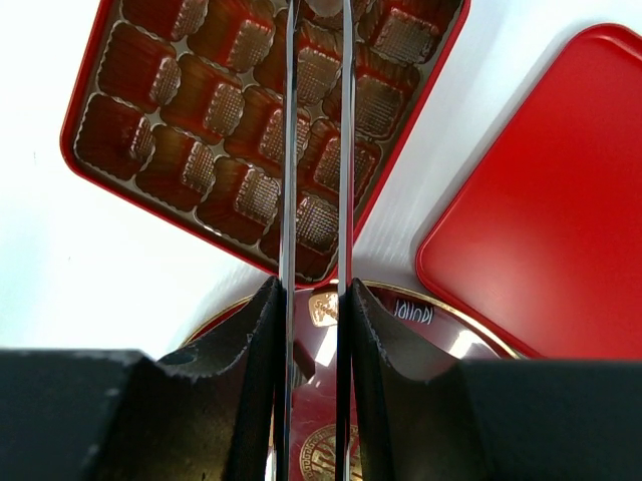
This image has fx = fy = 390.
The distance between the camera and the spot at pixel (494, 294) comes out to 10.2 inches.
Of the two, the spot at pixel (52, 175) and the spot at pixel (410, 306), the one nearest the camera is the spot at pixel (410, 306).
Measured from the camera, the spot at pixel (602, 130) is 9.2 inches away.
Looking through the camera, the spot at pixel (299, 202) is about 10.3 inches away.
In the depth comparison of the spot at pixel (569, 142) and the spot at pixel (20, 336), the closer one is the spot at pixel (569, 142).
